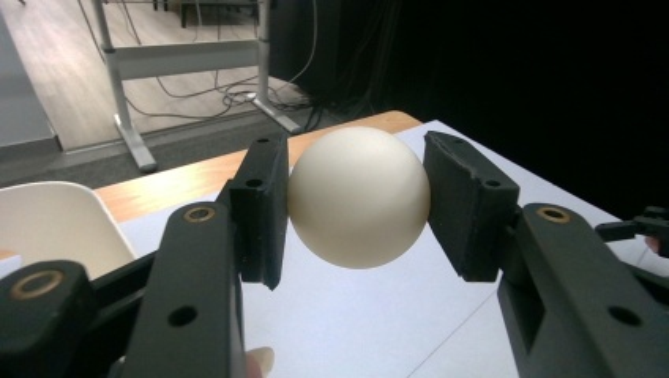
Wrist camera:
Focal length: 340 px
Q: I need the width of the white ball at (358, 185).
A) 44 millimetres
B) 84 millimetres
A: A)
